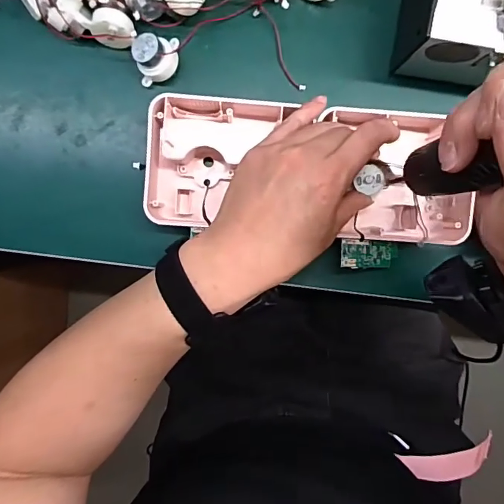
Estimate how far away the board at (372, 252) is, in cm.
35.6
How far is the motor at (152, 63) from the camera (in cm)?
35.0
